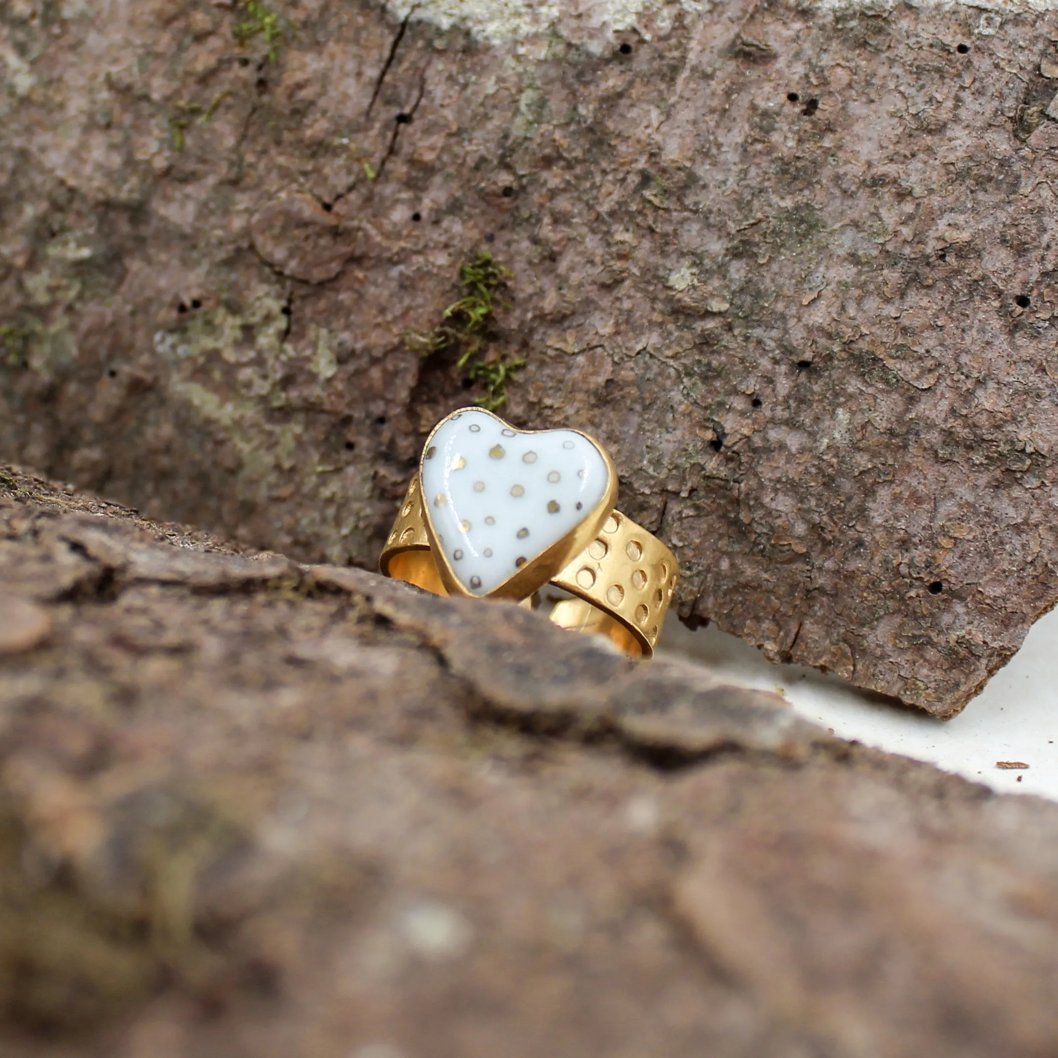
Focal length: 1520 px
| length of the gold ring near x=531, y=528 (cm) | 2.1 |
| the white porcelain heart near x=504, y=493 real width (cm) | 1.4 |
